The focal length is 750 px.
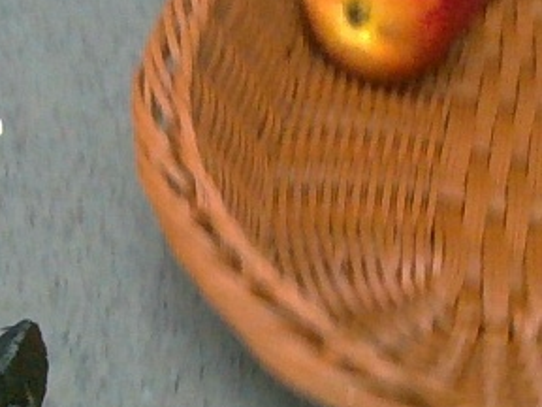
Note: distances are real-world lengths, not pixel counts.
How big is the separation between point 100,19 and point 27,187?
0.103m

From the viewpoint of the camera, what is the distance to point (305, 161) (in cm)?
26.9

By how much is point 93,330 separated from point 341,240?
8.3 cm

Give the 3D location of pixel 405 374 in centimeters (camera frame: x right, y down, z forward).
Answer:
(2.8, 3.5, 15.6)

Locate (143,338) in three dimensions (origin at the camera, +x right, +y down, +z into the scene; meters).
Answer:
(-0.038, 0.041, 0.229)

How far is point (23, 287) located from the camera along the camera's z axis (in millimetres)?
238

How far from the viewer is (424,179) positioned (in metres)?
0.269

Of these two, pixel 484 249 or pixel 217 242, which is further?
pixel 484 249

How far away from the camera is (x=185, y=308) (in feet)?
0.777

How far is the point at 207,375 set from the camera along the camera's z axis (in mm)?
222

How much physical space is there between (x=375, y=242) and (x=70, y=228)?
0.102 metres

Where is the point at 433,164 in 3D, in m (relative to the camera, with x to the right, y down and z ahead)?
(0.060, -0.014, 0.274)

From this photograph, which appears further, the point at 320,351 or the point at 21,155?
the point at 21,155

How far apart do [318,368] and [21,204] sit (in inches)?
5.72

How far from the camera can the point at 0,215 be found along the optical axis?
256mm

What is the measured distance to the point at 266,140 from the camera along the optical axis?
26.4 centimetres

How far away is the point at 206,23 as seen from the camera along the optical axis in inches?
9.24

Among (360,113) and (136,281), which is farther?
(360,113)

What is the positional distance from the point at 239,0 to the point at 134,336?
0.398 ft

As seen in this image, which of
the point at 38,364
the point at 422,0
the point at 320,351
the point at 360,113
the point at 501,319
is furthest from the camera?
the point at 360,113

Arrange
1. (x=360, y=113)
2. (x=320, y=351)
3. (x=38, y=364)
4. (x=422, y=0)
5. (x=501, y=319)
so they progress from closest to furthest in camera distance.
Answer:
(x=38, y=364) < (x=320, y=351) < (x=501, y=319) < (x=422, y=0) < (x=360, y=113)

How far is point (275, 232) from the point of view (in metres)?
0.244

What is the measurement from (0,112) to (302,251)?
0.134m
